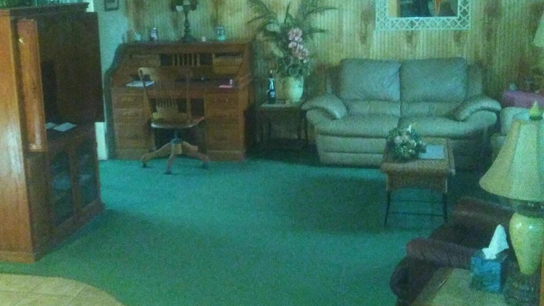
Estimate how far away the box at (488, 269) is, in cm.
259.9
